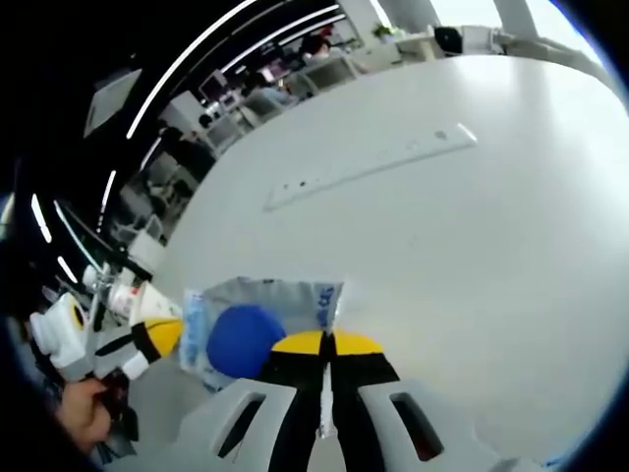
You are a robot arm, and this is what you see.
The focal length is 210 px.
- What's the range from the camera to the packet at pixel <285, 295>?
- Around 15.5 cm
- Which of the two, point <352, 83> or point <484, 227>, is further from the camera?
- Point <352, 83>
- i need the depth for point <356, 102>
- Around 40.6 cm
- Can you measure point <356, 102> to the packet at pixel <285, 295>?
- Around 45.3 cm
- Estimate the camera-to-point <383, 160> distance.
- Around 23.1 cm
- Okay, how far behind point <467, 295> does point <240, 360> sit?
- Around 3.2 cm
